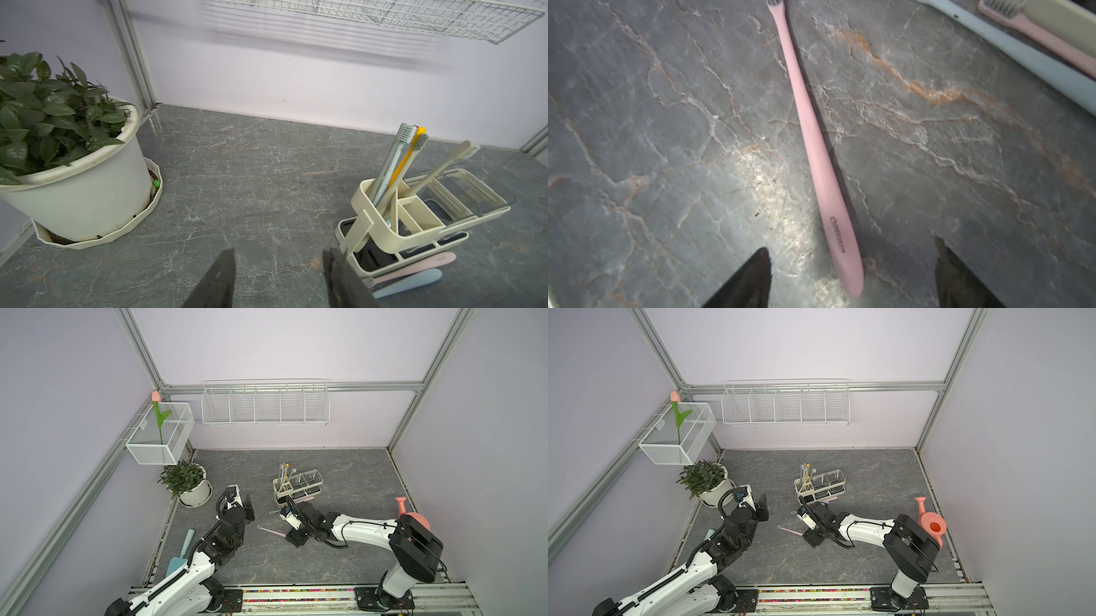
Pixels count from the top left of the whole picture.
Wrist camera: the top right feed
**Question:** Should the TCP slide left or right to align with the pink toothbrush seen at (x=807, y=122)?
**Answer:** Left.

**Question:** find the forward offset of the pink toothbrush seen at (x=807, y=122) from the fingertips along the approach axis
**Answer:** 59 mm.

